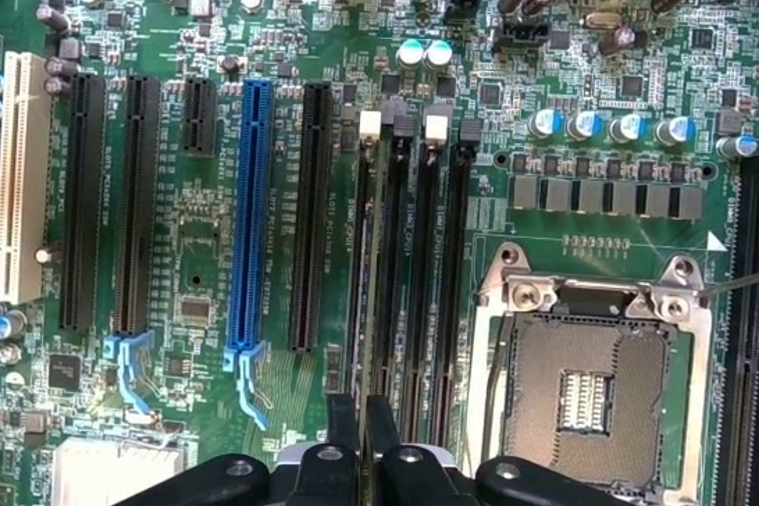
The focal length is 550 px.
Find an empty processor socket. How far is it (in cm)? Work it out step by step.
Position in the image: (587, 387)
Edge pixels: (507, 387), (657, 407)
Apparent span = sqrt((657 - 507)^2 + (407 - 387)^2) = 151 px
Real span ≈ 5.0 cm
Depth = focal length * real span / apparent span = 550 * 5.0 / 151 = 18.2 cm
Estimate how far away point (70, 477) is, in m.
0.19
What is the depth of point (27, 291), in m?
0.19
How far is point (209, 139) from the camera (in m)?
0.19
